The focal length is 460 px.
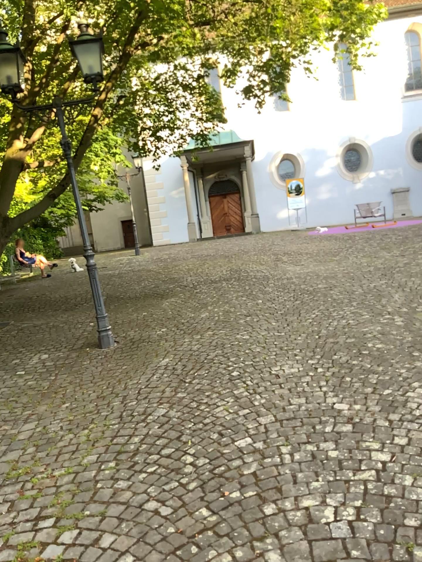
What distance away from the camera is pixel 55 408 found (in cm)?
375

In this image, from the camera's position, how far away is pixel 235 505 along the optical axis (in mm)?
2100

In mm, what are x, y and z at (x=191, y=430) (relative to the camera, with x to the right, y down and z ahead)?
(-119, 981, 2928)

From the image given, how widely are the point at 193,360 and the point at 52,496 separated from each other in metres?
2.13

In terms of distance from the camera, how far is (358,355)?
3771mm

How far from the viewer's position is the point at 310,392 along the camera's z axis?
319 cm

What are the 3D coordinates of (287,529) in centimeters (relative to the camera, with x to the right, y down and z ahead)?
(32, 103, 189)

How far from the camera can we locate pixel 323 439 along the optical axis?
99.6 inches

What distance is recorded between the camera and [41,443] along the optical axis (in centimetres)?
310

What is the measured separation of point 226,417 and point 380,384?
1.06 m

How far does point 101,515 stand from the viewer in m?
2.19

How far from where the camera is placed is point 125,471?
2.54 metres

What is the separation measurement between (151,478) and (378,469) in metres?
1.13

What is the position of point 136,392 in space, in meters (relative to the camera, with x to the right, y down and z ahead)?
(-0.60, 0.97, 3.80)

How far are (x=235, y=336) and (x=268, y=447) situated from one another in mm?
2467

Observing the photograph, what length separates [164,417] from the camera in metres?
3.20
